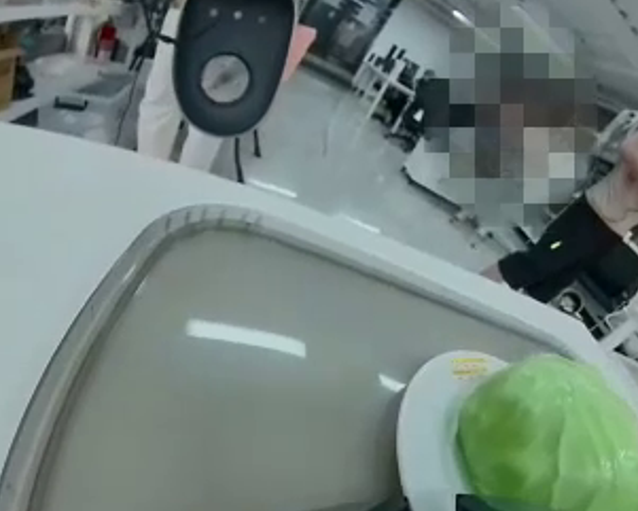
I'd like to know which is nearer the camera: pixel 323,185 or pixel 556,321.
Pixel 556,321 is nearer.
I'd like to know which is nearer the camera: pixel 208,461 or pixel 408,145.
Pixel 208,461 is nearer.
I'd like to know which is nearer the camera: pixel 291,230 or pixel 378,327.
Pixel 378,327 is nearer.
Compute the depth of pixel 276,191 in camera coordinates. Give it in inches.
Roughly 81.0 in from the viewpoint.
